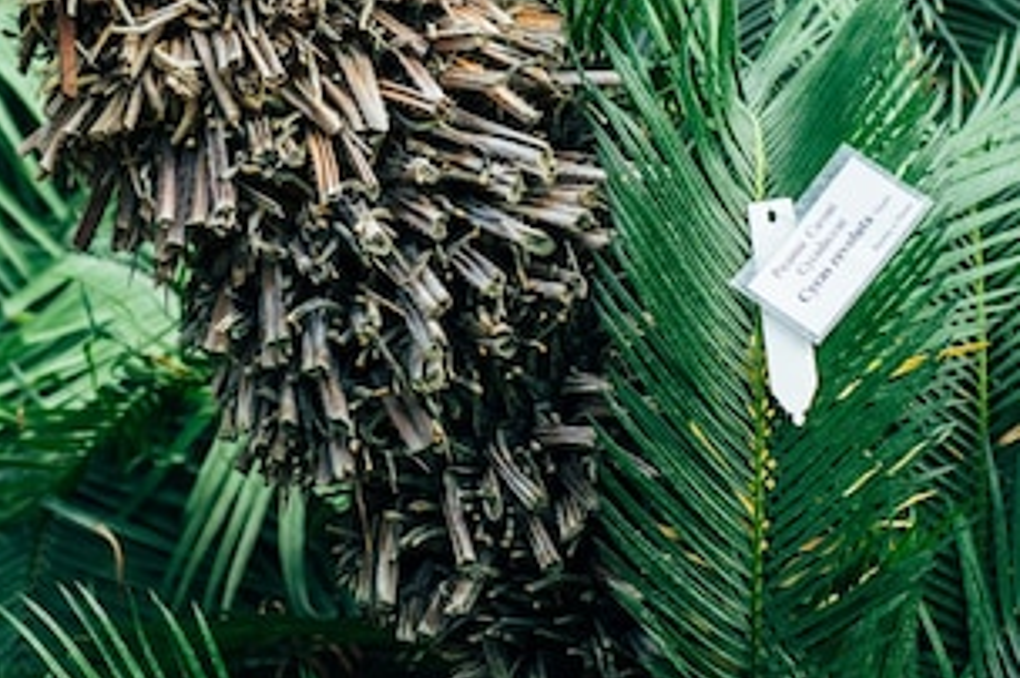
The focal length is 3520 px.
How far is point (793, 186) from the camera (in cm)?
191.0
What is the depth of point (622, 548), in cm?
194.6
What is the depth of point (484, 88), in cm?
186.7
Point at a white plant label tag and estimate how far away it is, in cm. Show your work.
Position in the image: (773, 327)
Endpoints: (766, 203), (796, 424)
Apparent span = sqrt((796 - 766)**2 + (424 - 203)**2) = 223 px
Physical span ~ 11.9 cm
Distance from the camera = focal length * physical span / apparent span = 3520 * 11.9 / 223 = 187.8 cm
